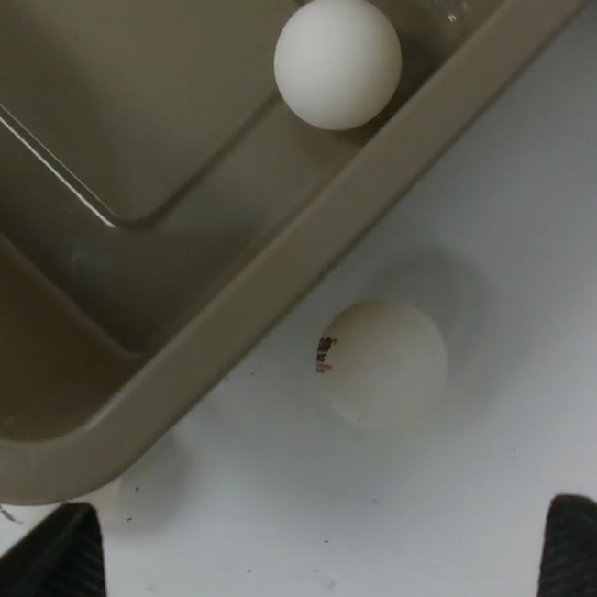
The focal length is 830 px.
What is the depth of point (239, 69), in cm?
28.4
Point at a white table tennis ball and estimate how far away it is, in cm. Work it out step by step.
Position in the image: (337, 49)
Edges: (274, 65), (401, 65)
Apparent span = 401 - 274 = 127 px
True span ≈ 3.8 cm
Depth = focal length × true span / apparent span = 830 × 3.8 / 127 = 24.8 cm
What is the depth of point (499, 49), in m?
0.189
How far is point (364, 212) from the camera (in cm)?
18.6
